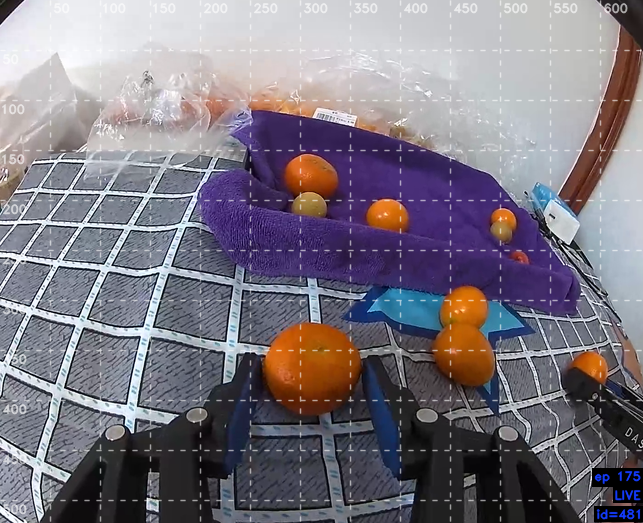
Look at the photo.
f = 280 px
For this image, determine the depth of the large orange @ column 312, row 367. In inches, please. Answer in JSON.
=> {"answer_in": 3.9}
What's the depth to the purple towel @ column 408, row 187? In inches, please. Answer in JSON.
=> {"answer_in": 11.5}
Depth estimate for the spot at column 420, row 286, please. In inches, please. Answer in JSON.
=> {"answer_in": 6.9}
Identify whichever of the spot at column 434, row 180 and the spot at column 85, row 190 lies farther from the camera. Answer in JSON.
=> {"answer": "spot at column 434, row 180"}
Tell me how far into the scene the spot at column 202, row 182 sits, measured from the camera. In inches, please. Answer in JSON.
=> {"answer_in": 8.1}
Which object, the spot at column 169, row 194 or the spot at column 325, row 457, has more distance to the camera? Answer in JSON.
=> {"answer": "spot at column 169, row 194"}
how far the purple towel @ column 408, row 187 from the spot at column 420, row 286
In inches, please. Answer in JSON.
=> {"answer_in": 6.0}
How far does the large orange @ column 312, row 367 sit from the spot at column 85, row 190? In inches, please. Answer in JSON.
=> {"answer_in": 9.1}
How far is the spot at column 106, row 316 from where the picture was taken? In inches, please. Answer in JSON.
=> {"answer_in": 4.4}
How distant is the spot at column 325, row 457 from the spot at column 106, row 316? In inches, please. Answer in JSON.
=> {"answer_in": 4.9}
